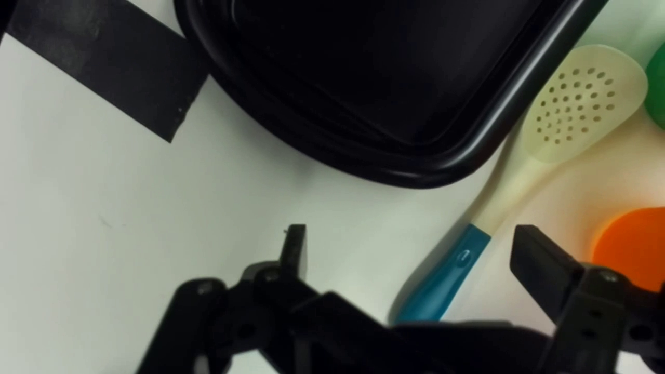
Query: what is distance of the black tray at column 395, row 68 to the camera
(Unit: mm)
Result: The camera sees the black tray at column 395, row 68 at a depth of 177 millimetres.
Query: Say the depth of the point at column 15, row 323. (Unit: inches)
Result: In camera coordinates, the point at column 15, row 323 has a depth of 9.0 inches.
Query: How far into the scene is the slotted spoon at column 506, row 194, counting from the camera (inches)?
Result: The slotted spoon at column 506, row 194 has a depth from the camera of 7.3 inches.
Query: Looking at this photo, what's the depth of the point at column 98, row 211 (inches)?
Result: The point at column 98, row 211 appears at a camera distance of 8.3 inches.
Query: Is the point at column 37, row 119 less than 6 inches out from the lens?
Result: no
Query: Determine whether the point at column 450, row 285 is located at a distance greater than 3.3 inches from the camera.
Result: yes
